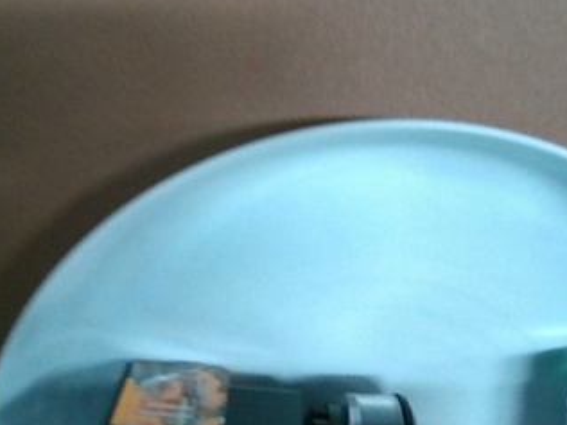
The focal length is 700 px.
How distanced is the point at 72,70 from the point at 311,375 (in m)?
0.089

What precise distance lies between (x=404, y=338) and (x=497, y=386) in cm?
2.8

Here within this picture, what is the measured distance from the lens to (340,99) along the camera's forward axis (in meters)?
0.149

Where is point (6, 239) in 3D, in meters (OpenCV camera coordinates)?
(-0.063, 0.006, 0.156)

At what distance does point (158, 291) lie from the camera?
15.9 centimetres

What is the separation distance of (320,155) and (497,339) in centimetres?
6.4

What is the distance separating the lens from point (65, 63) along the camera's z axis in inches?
5.67

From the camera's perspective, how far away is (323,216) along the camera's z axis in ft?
0.502

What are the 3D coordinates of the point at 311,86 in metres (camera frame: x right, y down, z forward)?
(0.006, -0.027, 0.148)

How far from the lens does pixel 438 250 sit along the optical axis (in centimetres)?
15.7

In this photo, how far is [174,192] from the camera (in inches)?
5.60

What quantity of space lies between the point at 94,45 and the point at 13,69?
0.018 m

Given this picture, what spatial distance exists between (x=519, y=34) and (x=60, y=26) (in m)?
0.095

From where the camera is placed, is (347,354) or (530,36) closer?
(530,36)

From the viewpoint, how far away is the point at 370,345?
16.6cm

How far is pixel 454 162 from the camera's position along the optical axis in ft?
0.481

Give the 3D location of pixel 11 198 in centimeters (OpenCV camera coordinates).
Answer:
(-6.0, -0.3, 15.3)

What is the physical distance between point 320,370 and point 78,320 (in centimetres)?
5.8

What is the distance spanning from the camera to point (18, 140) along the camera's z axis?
0.149 metres
